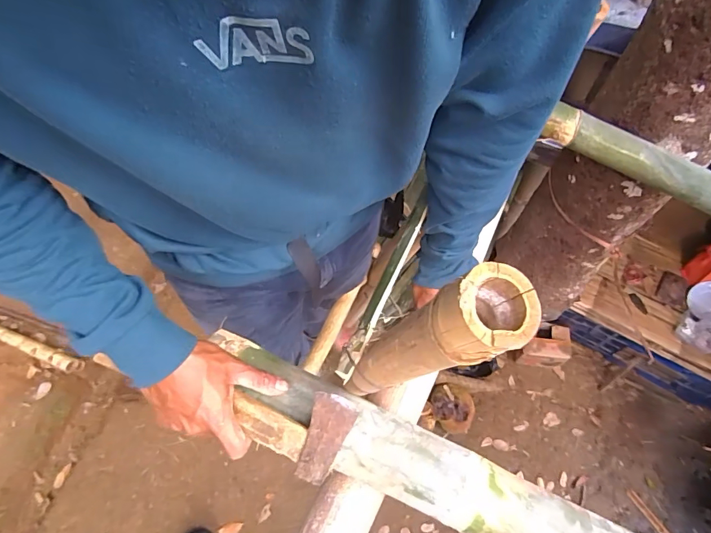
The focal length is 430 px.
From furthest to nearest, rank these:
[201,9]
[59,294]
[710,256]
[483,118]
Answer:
[710,256]
[59,294]
[483,118]
[201,9]

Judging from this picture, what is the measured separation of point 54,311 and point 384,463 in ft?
1.08

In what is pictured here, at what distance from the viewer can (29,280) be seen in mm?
355

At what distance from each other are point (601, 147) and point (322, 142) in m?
0.44

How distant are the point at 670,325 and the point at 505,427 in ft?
3.45

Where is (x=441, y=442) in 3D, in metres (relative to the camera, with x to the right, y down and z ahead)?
(0.099, 0.195, 0.471)

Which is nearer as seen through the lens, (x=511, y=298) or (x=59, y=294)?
(x=511, y=298)

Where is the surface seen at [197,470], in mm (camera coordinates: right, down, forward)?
(-845, 1116, 2457)

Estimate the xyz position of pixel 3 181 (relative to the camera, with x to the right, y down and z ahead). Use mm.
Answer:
(-250, -62, 332)

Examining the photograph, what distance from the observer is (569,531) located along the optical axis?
43.7 centimetres

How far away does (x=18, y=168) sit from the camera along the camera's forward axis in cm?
34.6

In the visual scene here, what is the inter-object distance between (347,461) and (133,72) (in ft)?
1.28

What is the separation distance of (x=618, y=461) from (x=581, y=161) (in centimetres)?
226.8

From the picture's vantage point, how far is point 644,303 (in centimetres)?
211.1

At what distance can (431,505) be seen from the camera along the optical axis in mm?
448

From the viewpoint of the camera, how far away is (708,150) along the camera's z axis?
55.2 centimetres

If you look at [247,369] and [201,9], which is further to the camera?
[247,369]

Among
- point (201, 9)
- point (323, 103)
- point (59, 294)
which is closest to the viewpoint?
point (201, 9)

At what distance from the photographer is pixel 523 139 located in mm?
344

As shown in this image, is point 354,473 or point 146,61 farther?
point 354,473

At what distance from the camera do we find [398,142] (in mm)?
320

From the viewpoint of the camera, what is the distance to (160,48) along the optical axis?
0.674 ft

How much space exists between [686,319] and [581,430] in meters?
0.84
